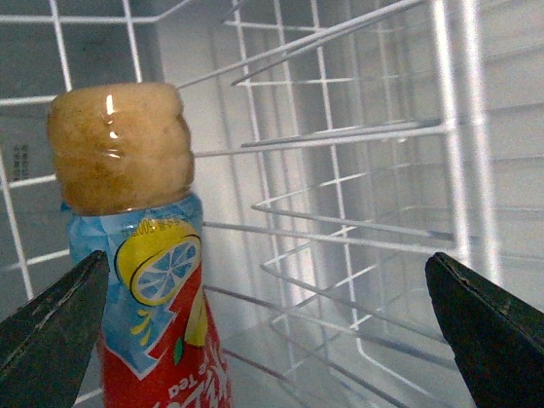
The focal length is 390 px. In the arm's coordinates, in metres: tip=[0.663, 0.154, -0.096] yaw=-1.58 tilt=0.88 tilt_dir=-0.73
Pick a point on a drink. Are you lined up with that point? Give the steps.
Drink: at (140, 263)
Spot straight below the gripper: (152, 248)
Gap right in the image ~ -0.003 m
Gap up in the image ~ -0.005 m
Image right, in the arm's axes = (cos(yaw), sin(yaw)) = (cos(-1.58), sin(-1.58)) = (-0.009, -1.000)
Image up, in the arm's axes = (-sin(yaw), cos(yaw)) = (1.000, -0.009)
Move = gap right * image right + gap up * image up = -0.003 * (-0.009, -1.000) + (-0.005) * (1.000, -0.009) = (-0.005, 0.003) m
Goal = tip + move = (0.663, 0.154) + (-0.005, 0.003) = (0.658, 0.157) m
Distance to move = sqrt((-0.005)**2 + 0.003**2) = 0.006 m
Lined up (within 0.02 m)? 0.006 < 0.02, so yes
